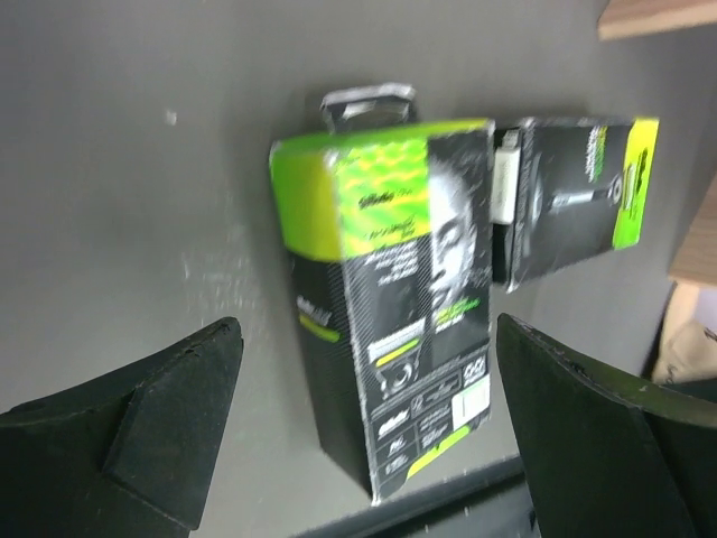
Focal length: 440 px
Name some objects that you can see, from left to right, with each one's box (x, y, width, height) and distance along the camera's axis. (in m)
1. black and green box: [270, 120, 223, 383], 0.186 m
2. black and green box: [492, 118, 167, 172], 0.275 m

